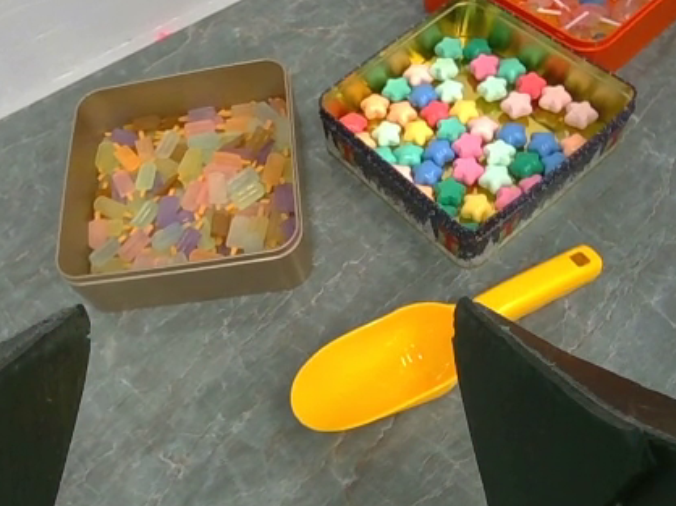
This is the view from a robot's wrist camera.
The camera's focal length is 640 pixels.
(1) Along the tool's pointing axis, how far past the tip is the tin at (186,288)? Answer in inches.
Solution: 7.5 inches more.
